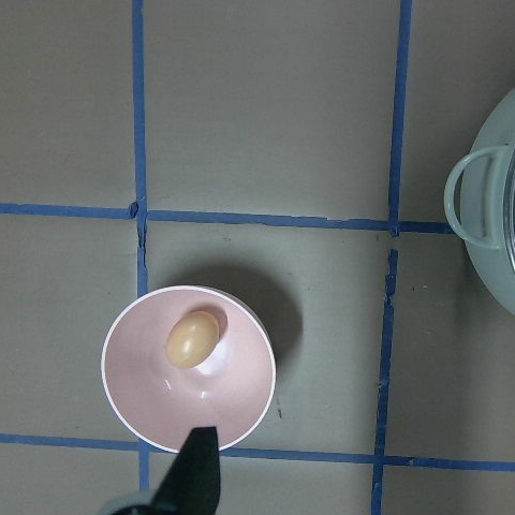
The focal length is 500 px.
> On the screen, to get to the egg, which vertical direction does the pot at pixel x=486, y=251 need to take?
down
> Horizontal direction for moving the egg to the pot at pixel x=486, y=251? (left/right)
right
